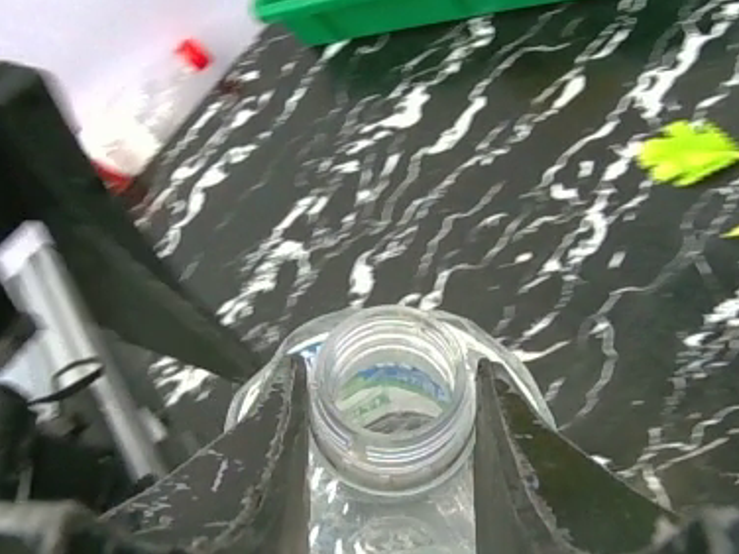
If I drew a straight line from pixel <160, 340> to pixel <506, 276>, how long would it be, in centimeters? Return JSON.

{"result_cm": 25.4}

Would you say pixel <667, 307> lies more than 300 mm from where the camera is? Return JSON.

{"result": true}

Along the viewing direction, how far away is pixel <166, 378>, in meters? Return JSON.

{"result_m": 0.616}

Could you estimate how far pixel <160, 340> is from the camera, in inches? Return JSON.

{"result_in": 11.0}

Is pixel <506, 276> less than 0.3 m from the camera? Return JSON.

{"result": false}

